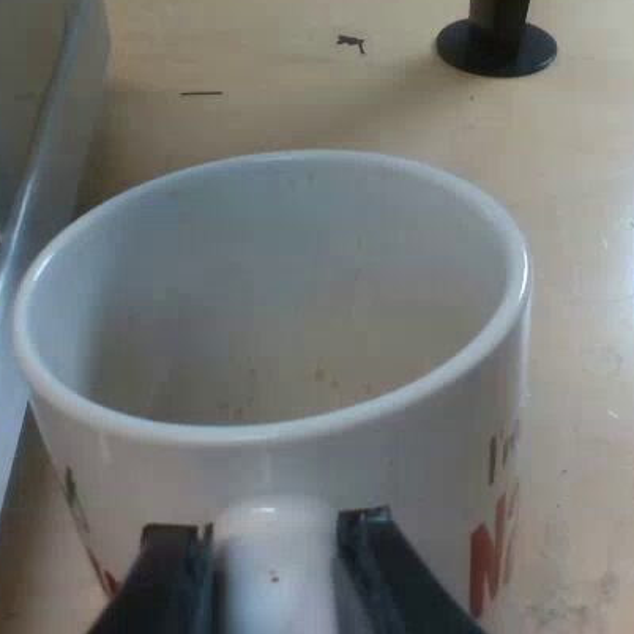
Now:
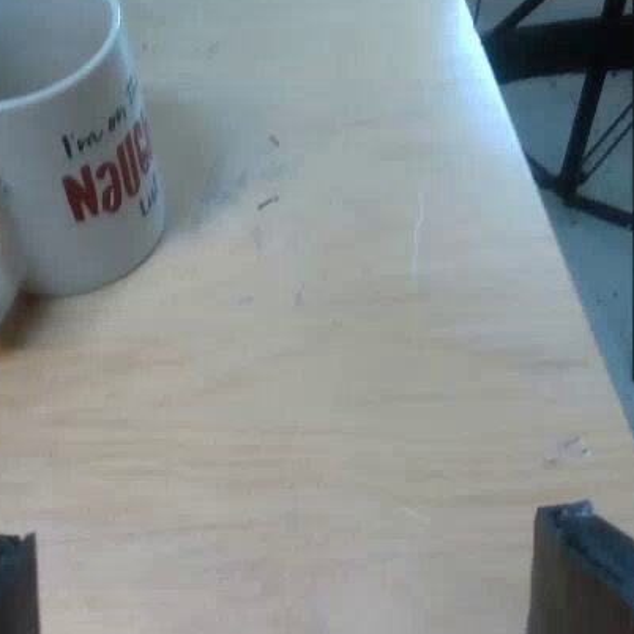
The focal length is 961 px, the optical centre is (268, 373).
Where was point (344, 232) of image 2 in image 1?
out of view
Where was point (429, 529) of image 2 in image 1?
out of view
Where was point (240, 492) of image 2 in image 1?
out of view
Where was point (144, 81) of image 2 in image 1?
hidden
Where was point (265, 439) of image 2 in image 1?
out of view
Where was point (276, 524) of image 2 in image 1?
out of view
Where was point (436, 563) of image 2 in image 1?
out of view
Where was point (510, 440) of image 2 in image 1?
out of view
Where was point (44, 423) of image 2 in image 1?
out of view
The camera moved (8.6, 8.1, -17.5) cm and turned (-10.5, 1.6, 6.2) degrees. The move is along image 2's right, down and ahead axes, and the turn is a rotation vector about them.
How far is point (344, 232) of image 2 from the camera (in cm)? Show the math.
In image 1: out of view, so can't triangulate
Depth by eye ≈ 38.9 cm
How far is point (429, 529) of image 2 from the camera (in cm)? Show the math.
In image 1: out of view, so can't triangulate
Depth by eye ≈ 31.1 cm
